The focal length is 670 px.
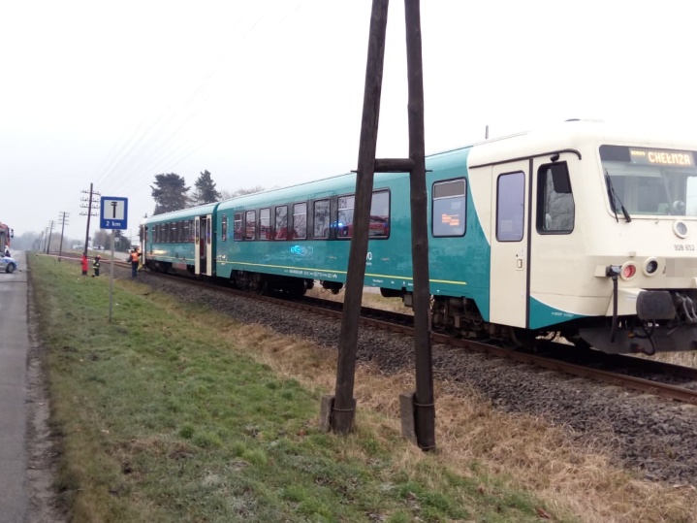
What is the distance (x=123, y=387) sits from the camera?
7.59m

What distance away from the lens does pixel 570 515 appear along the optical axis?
4988mm

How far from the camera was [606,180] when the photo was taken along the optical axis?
316 inches

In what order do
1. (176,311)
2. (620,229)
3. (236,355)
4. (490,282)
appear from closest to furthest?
(620,229) < (490,282) < (236,355) < (176,311)

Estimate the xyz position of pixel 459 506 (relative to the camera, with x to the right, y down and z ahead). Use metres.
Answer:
(0.80, 1.75, 4.80)

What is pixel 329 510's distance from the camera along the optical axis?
172 inches

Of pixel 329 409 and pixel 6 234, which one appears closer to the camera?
pixel 329 409

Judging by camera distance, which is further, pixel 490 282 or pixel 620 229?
pixel 490 282

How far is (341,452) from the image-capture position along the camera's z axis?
573 cm

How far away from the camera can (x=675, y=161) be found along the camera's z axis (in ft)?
28.0

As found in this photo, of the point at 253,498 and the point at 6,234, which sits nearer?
the point at 253,498

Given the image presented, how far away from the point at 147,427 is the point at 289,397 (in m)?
2.21

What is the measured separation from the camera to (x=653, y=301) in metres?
7.39

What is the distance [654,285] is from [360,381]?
14.4 feet

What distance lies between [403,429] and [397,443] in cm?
30

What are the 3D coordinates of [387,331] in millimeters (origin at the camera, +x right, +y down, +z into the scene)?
(712, 1286, 12293)

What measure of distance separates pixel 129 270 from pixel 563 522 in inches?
1517

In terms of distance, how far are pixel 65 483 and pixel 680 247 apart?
712 cm

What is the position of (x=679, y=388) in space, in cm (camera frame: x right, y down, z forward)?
(358, 138, 730)

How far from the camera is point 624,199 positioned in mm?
8093

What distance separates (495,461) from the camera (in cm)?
698

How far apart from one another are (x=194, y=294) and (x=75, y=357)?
13.4 meters

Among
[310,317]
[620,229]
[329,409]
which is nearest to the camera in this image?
[329,409]
